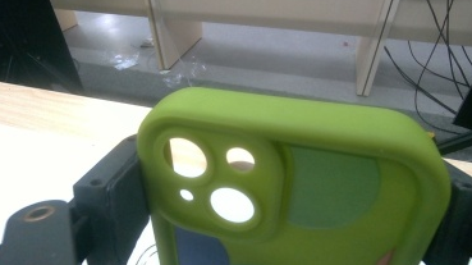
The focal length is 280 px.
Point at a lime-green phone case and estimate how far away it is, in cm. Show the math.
Pixel: (317, 206)
Opposite edges: (145, 184), (448, 184)
Span in pixels = 448 - 145 = 303 px
Actual span ≈ 6.9 cm
Distance = focal length · actual span / span in pixels = 280 · 6.9 / 303 = 6.4 cm
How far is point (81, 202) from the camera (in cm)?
6.4
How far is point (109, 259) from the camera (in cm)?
6.7
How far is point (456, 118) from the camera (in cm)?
109.5
